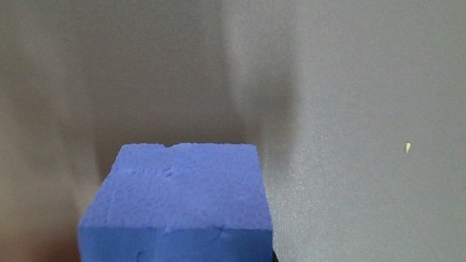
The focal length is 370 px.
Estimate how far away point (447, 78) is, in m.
0.164
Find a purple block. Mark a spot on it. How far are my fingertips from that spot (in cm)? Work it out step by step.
Where the fingertips would meet: at (187, 241), depth ≈ 16.4 cm
Purple block: at (176, 231), depth ≈ 10.3 cm
Ahead = object depth - fingertip depth = 10.3 - 16.4 = -6.1 cm
Right of the fingertips ≈ 0.1 cm
Down from the fingertips ≈ -2.5 cm
Distance = √(ahead² + right² + down²) = √((-6.1)² + 0.1² + (-2.5)²) = 6.6 cm
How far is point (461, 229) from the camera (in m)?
0.181
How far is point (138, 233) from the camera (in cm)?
10.3
